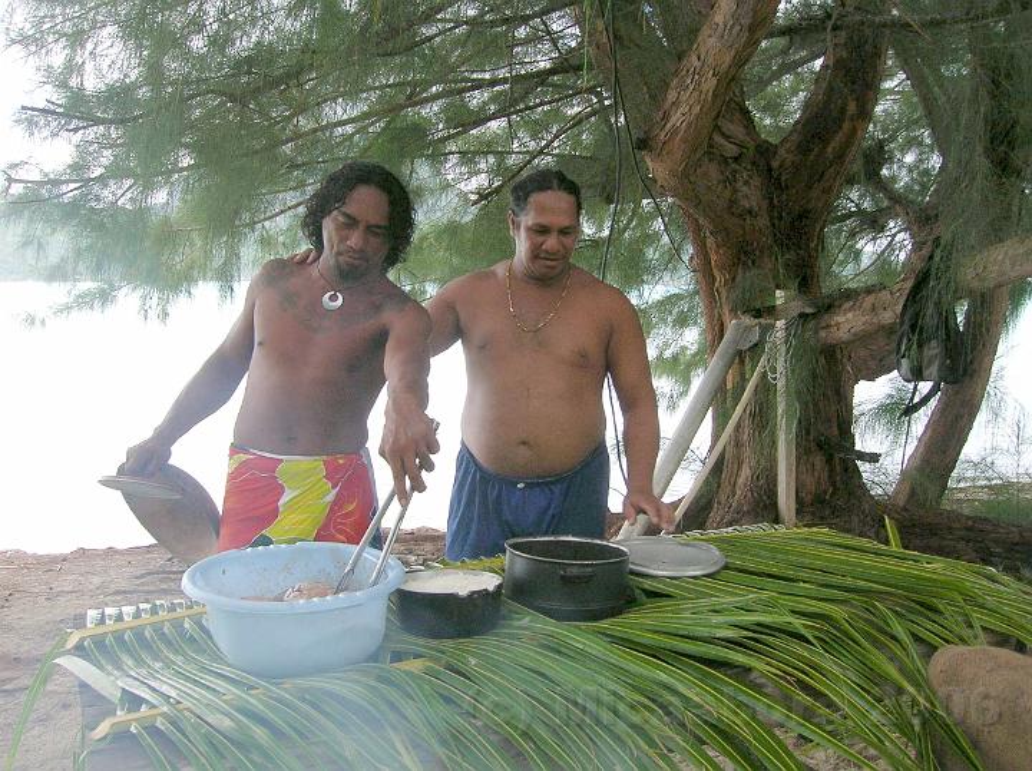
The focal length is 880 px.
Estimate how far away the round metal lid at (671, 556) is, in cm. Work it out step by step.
Opposite edges: (628, 556), (725, 556)
Actual span: about 15.0 cm
Apparent span = 725 - 628 = 97 px
Depth = focal length * actual span / apparent span = 880 * 15.0 / 97 = 136.1 cm
